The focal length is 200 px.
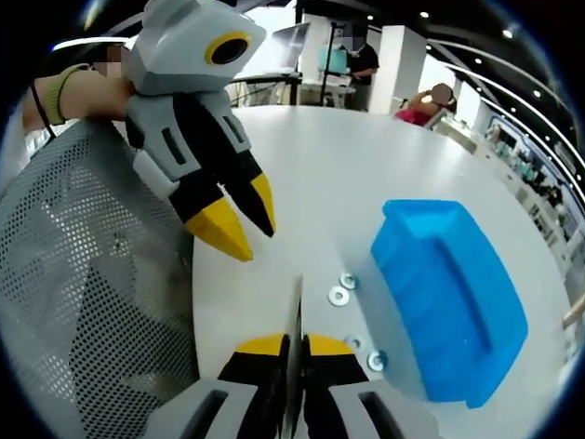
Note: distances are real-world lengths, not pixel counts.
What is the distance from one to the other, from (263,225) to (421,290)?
0.413 feet

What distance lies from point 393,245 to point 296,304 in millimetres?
87

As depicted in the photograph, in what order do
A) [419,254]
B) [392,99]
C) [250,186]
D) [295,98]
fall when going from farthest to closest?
[392,99], [295,98], [250,186], [419,254]

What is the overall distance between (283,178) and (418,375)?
0.845 ft

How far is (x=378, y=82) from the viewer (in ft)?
9.478

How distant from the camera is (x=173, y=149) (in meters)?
0.092

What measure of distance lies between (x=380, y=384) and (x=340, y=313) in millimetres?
87

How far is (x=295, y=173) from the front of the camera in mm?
261

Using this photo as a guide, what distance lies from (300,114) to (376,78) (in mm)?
3839

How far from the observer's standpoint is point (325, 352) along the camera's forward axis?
0.078 metres

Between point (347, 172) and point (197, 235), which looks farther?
point (347, 172)

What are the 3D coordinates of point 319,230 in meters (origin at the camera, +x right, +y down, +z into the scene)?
(0.026, 0.010, 0.189)

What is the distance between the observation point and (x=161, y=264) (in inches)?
5.48

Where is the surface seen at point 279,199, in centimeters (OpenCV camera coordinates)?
(-1.5, -2.2, 21.8)

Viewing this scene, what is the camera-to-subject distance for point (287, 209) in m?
0.207

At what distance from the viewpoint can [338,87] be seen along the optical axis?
1.796 m

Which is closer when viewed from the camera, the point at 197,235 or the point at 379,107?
the point at 197,235

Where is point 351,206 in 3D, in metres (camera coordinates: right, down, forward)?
(0.067, -0.016, 0.219)

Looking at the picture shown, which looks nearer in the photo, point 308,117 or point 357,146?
point 357,146

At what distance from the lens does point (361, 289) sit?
0.145m

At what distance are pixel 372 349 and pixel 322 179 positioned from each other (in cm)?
20.7

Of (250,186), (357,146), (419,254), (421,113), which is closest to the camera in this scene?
(419,254)

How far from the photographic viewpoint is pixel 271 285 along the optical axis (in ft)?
0.473
